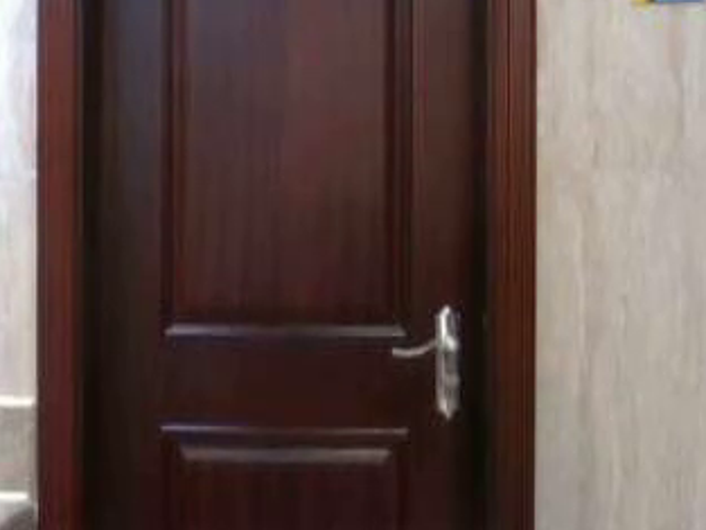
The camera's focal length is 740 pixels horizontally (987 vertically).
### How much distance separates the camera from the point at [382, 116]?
136.8 cm

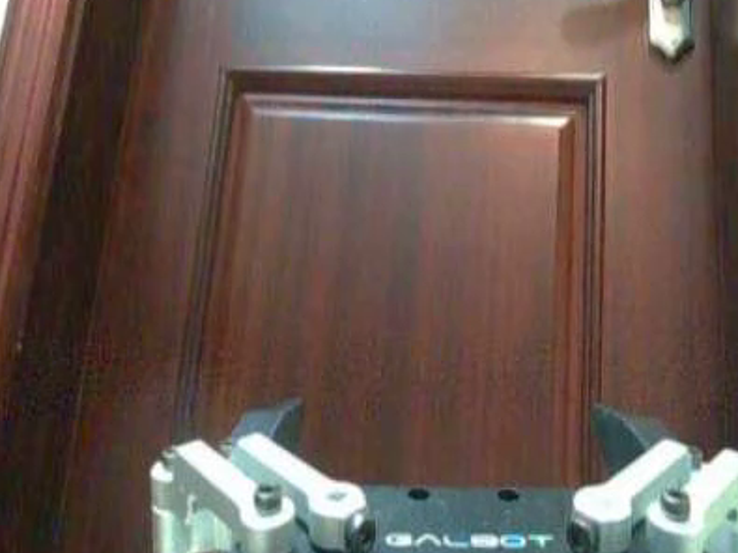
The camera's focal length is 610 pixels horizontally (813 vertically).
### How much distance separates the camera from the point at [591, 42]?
65.1 cm

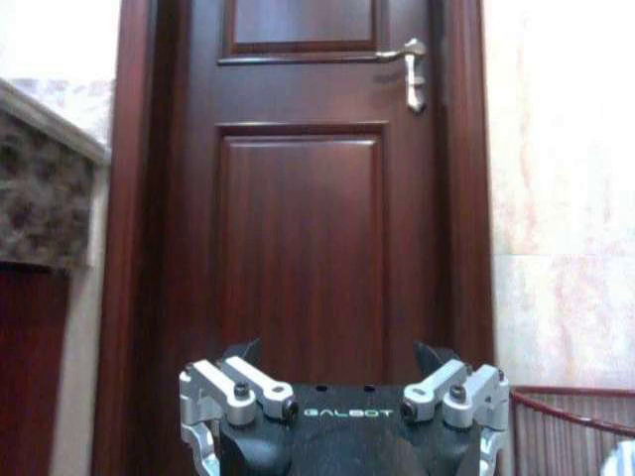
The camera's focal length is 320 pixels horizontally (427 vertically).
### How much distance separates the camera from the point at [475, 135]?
68.5 cm

